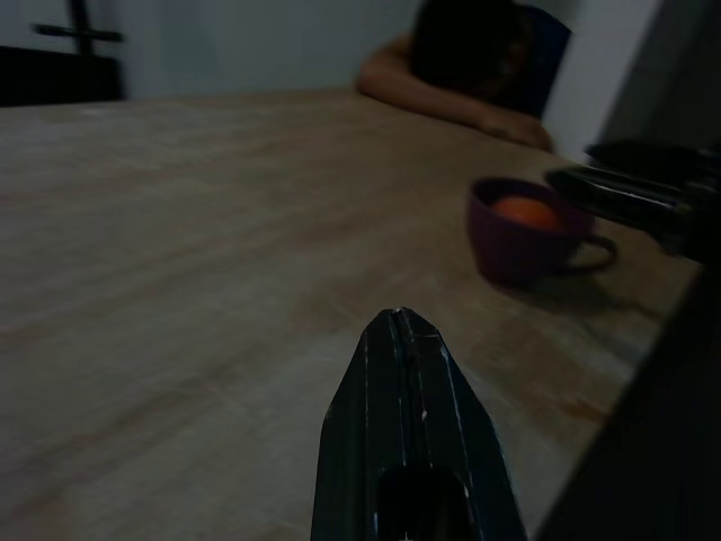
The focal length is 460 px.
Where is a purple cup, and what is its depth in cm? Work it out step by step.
Position in the image: (516, 254)
Endpoints: (469, 232), (592, 232)
Size in the image = 592 - 469 = 123 px
True size ≈ 8.8 cm
Depth = focal length · true size / size in the image = 460 · 8.8 / 123 = 32.9 cm
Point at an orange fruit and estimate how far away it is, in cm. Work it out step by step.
Position in the image: (526, 211)
Endpoints: (498, 201), (563, 223)
Size in the image = √((563 - 498)² + (223 - 201)²) = 69 px
True size ≈ 5.1 cm
Depth = focal length · true size / size in the image = 460 · 5.1 / 69 = 34.0 cm
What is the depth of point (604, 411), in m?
0.274
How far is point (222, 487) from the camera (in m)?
0.199
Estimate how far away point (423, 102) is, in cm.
81.9
